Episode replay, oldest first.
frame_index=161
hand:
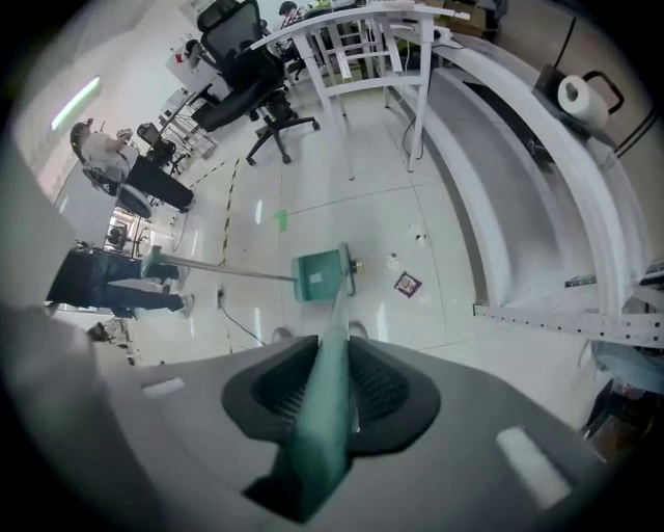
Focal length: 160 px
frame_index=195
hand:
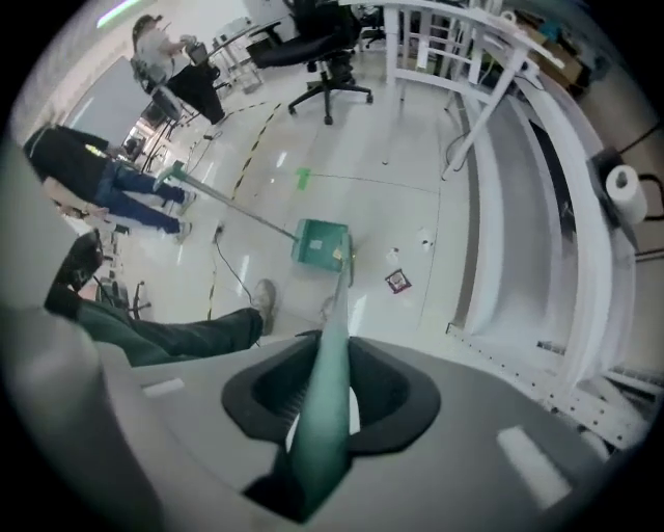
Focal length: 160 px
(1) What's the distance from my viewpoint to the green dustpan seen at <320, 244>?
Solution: 814 millimetres
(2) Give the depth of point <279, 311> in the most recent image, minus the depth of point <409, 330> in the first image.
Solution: 181 millimetres
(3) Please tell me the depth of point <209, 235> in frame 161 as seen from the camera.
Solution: 1171 millimetres
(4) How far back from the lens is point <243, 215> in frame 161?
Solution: 1070 millimetres
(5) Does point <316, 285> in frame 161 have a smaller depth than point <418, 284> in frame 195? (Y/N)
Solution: N
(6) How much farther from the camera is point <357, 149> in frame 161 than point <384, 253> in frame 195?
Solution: 154 millimetres
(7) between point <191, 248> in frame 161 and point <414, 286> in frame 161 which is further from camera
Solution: Point <191, 248> in frame 161
